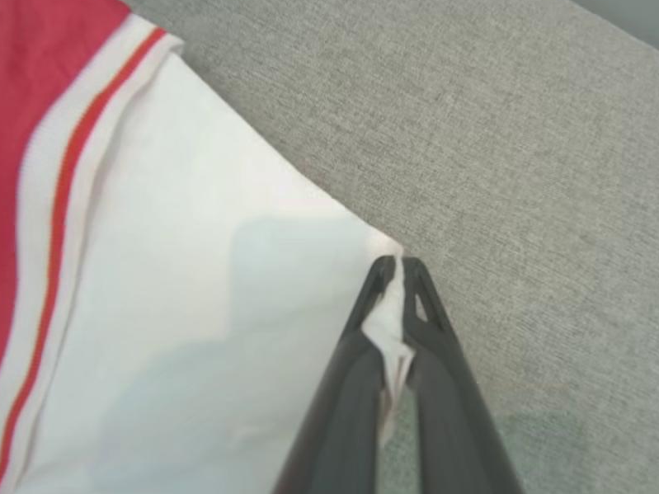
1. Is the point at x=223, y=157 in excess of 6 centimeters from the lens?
yes
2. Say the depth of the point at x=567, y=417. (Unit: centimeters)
approx. 13.1 centimeters
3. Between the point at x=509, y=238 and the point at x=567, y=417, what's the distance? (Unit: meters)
approx. 0.065 meters
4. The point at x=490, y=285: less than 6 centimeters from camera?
no
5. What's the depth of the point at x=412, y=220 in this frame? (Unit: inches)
approx. 5.4 inches
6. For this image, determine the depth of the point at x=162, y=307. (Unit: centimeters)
approx. 13.1 centimeters
